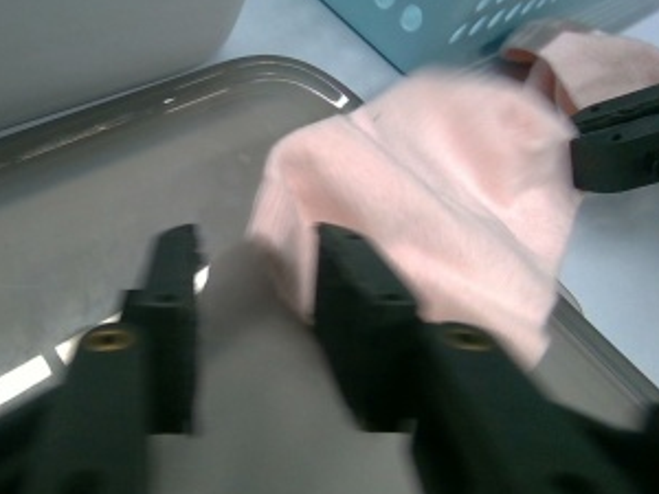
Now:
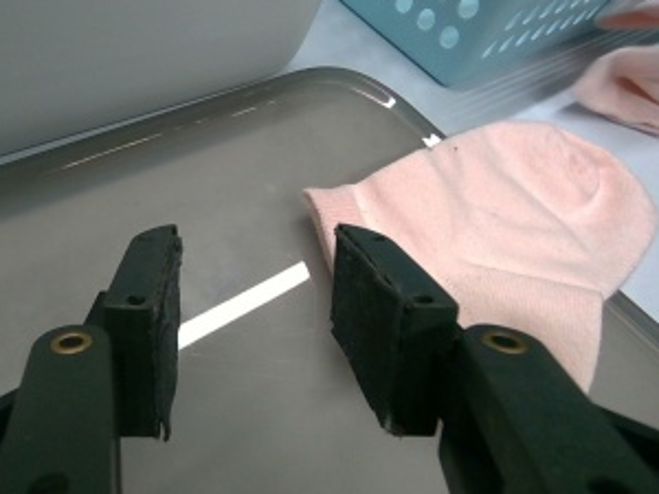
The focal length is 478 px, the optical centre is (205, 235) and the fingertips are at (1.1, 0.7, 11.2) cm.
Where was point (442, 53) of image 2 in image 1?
[403, 37]
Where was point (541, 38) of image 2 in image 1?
[515, 19]
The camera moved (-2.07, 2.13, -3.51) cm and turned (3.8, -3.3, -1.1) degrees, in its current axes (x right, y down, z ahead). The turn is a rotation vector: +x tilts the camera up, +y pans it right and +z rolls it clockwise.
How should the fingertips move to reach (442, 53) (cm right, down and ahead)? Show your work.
Match in image 1: (403, 37)
Lens distortion: small
Corrected for the turn = (403, 37) rotated by (-3.8, 3.3, 1.1) degrees = (434, 73)
Disparity in y = 73 - 53 = 20 px
Pixels from centre = 73 - 235 = -162 px
Depth = (focal length * move down - pixels from centre * move ahead) / disparity = (478 * 2.13 - (-162) * (-3.51)) / 20 = (1018.14 - 568.62) / 20 = 449.52 / 20 = 22.5 cm
Right of the camera = (x - centre x) * depth / focal length = (442 - 205) * 22.5 / 478 = 11.2 cm
Down from the camera = (y - centre y) * depth / focal length = (53 - 235) * 22.5 / 478 = -8.6 cm
From the fingertips = (right, down, depth) - fingertips = (11.2, -8.6, 22.5) - (1.1, 0.7, 11.2) = (10.1, -9.3, 11.3) cm
Would the fingertips close on that exact spot? no
